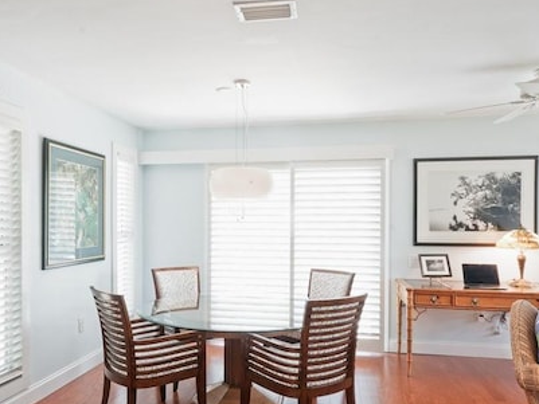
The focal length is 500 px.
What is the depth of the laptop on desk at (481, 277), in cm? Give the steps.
Opposite edges: (462, 275), (499, 276)
Actual size ≈ 32.0 cm
Apparent size = √((499 - 462)² + (276 - 275)²) = 37 px
Distance from the camera = focal length × actual size / apparent size = 500 × 32.0 / 37 = 432.4 cm
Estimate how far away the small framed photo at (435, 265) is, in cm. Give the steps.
Opposite edges: (419, 265), (450, 265)
Actual size ≈ 29.7 cm
Apparent size = 450 - 419 = 31 px
Distance from the camera = focal length × actual size / apparent size = 500 × 29.7 / 31 = 479.0 cm
